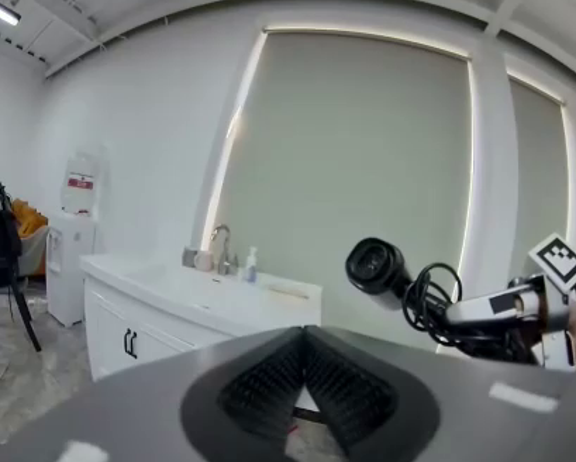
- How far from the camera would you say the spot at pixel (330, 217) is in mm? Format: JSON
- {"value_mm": 1146}
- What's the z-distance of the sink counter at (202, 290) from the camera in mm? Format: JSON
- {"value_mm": 799}
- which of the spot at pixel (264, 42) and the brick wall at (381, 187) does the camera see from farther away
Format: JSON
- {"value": null}
